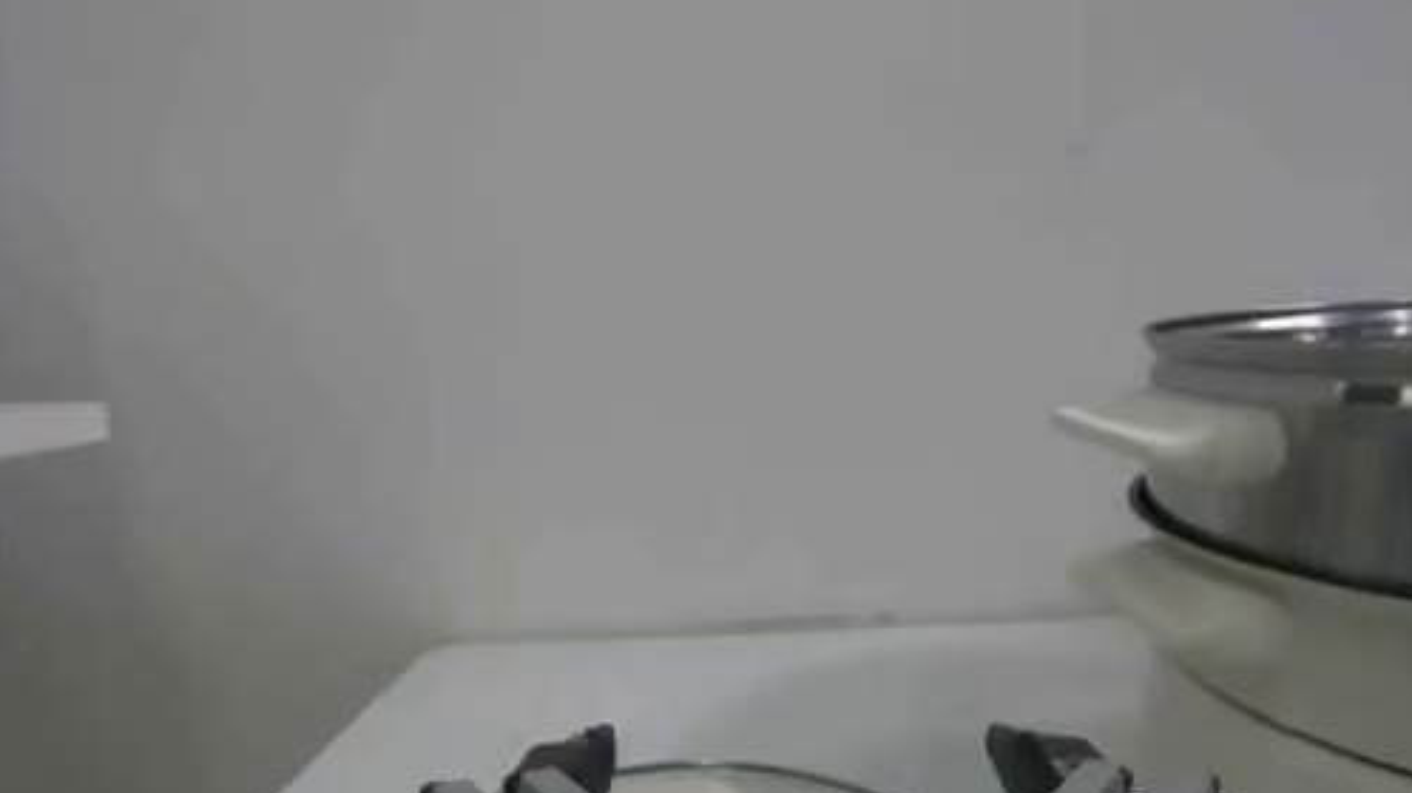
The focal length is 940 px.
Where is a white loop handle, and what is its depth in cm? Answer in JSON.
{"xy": [1211, 444], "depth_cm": 30.1}
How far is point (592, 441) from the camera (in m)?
0.675
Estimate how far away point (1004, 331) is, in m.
0.647
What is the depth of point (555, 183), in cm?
63.2
